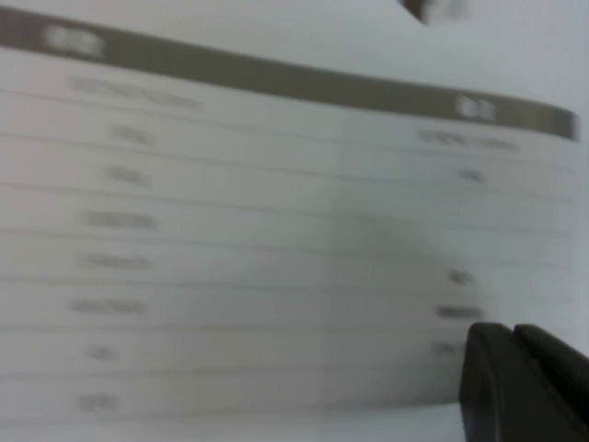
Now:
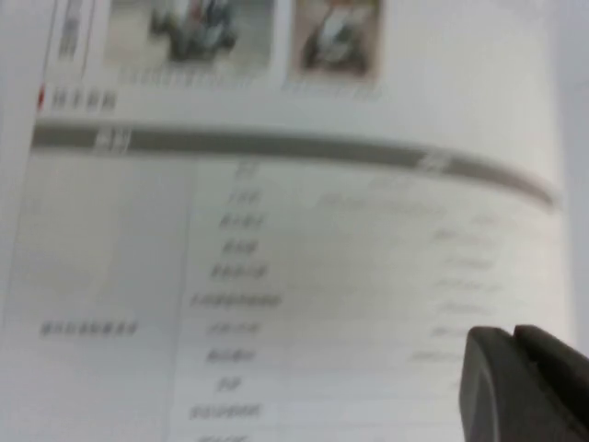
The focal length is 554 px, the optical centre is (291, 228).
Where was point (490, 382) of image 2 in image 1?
on the gripper
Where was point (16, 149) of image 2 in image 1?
out of view
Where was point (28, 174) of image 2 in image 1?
out of view
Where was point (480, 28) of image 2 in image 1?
out of view
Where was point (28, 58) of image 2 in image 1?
out of view
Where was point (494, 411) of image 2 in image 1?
on the gripper
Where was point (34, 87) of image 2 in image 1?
out of view
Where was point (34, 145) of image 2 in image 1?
out of view
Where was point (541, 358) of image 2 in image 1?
on the gripper
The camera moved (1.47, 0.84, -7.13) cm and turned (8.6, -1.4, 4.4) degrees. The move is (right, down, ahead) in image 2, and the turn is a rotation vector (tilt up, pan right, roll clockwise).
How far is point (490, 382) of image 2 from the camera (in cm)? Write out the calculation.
Match in image 1: it moves with the camera, so can't triangulate
Depth by eye ≈ 8.9 cm
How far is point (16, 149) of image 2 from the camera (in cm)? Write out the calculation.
Match in image 1: out of view, so can't triangulate
Depth by eye ≈ 17.3 cm
